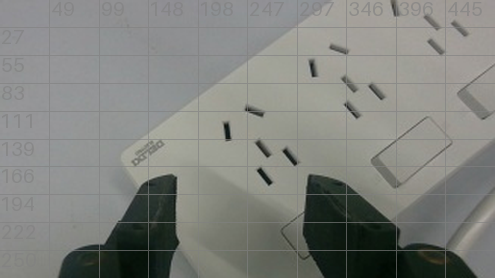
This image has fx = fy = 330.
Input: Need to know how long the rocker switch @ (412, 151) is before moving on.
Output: ~3 cm
